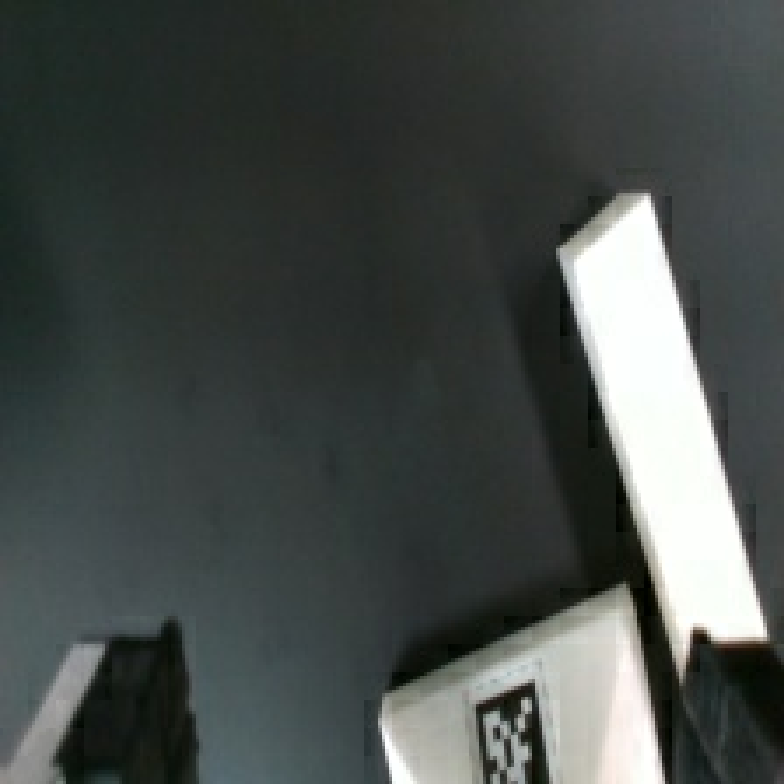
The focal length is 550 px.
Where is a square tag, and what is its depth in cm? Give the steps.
Location: (526, 712)
Endpoints: (475, 729), (551, 721)
Size in the image = √((551 - 475)² + (729 - 721)²) = 76 px
Real size ≈ 2.4 cm
Depth = focal length · real size / size in the image = 550 · 2.4 / 76 = 17.4 cm
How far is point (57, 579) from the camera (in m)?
0.21
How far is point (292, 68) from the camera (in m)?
0.18
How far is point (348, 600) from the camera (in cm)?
19.3
